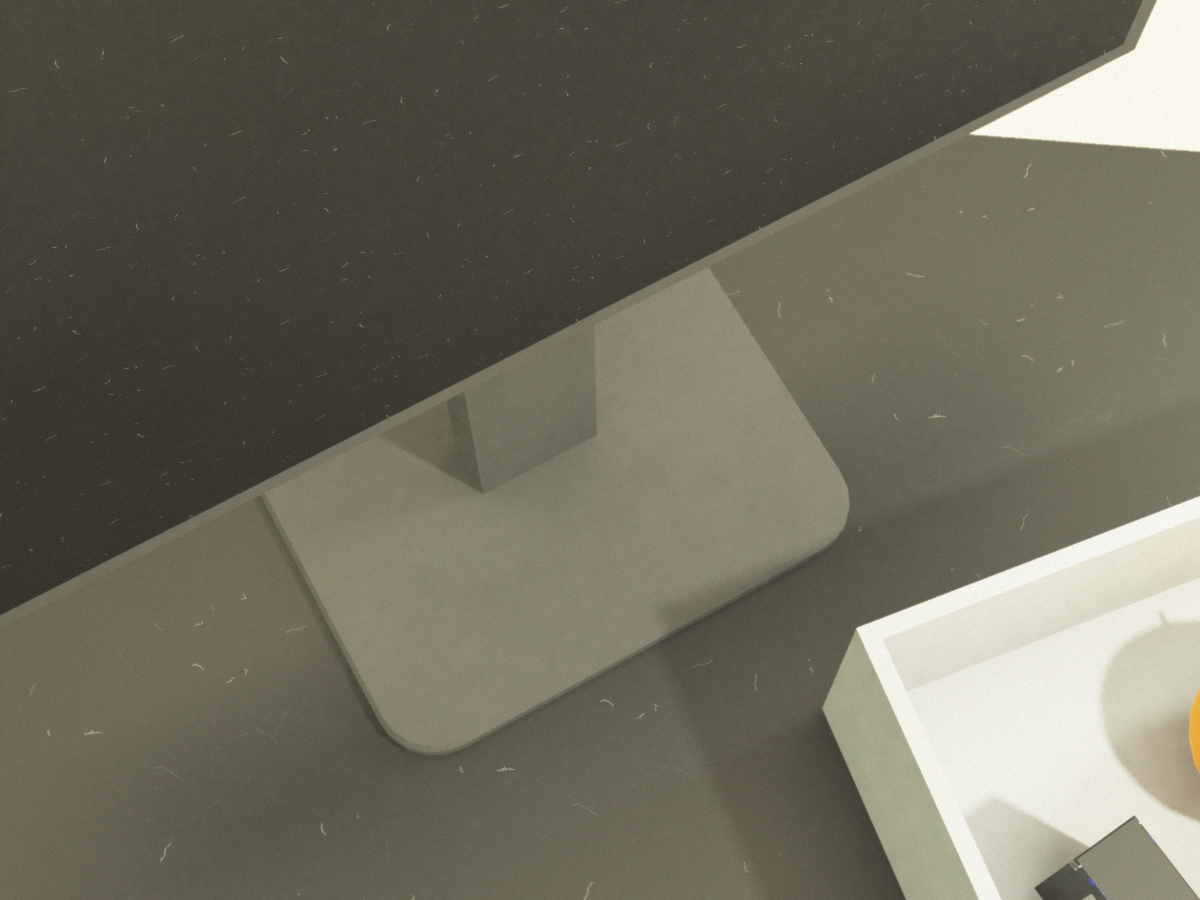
**What is the depth value of the monitor located at (436, 255) (cm)? Answer in JSON.**
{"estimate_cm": 58}

**between the spot at (902, 859) and the spot at (332, 131) which is further from camera
Answer in JSON.**
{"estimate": "spot at (902, 859)"}

**i need the depth for the spot at (50, 118)
Measure in cm. Answer in JSON.**
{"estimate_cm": 43}

**Please compare the spot at (1166, 521) and the spot at (293, 266) and say which is nearer to the camera. Answer in JSON.**
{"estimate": "spot at (293, 266)"}

**Tell me if the spot at (771, 565) is beyond 200 cm from the camera. Answer in JSON.**
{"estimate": false}

**Determine the distance from the spot at (1166, 521) to the monitor located at (436, 255). Measure in cm. Answer in JSON.**
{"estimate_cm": 29}

**The spot at (549, 424) is how far from the camera (cm)? Answer in JSON.**
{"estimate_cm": 78}

